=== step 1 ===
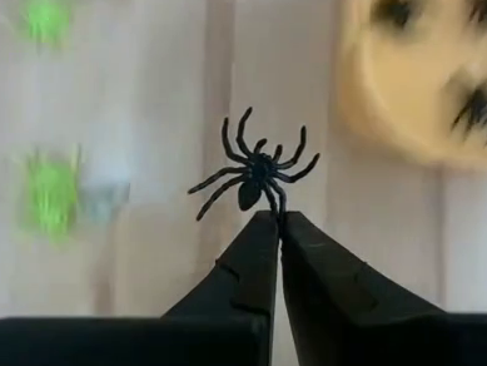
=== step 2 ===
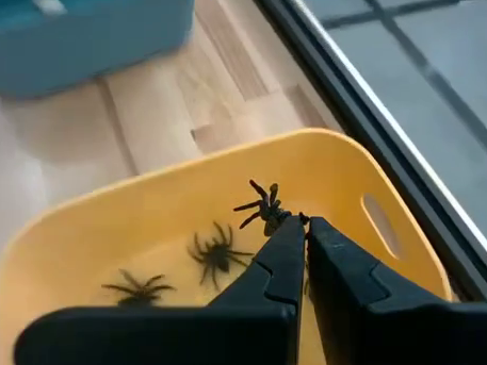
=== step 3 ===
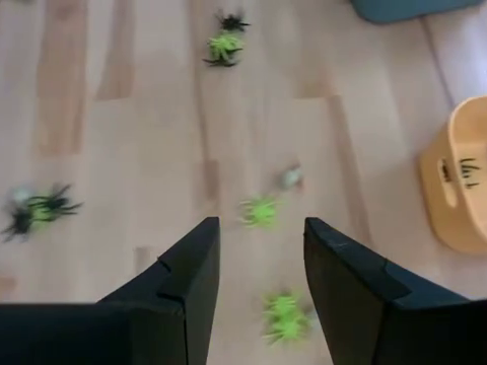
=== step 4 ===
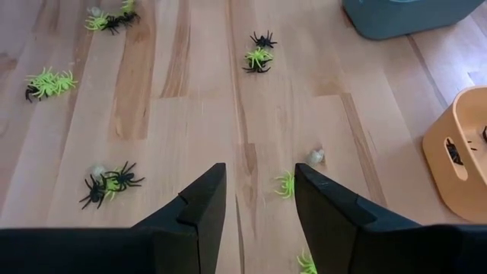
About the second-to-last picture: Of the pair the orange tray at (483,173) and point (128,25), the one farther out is point (128,25).
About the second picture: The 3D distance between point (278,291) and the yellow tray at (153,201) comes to 10.5 cm.
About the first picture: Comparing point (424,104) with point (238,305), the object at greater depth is point (424,104).
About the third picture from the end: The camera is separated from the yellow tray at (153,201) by 15.7 cm.
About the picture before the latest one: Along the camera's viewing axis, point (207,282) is 7.9 cm out.
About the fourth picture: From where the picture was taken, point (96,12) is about 34.0 cm away.
